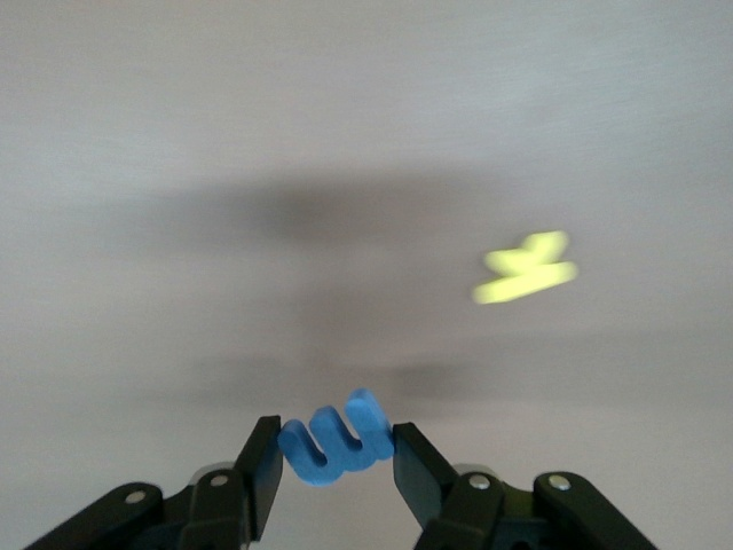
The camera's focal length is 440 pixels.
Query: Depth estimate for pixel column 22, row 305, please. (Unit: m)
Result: 0.226 meters
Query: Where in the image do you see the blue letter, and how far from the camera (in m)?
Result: column 336, row 442, 0.142 meters
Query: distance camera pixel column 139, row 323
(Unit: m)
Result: 0.220 meters
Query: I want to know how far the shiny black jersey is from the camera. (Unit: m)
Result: I can't find the shiny black jersey in this picture.
